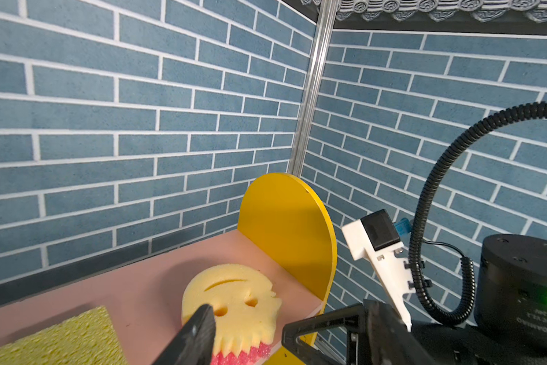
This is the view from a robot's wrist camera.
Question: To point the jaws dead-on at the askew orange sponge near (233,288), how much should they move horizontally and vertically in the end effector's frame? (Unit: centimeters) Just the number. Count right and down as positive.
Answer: (-6.0, 14.8)

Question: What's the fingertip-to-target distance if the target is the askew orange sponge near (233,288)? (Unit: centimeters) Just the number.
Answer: 20.8

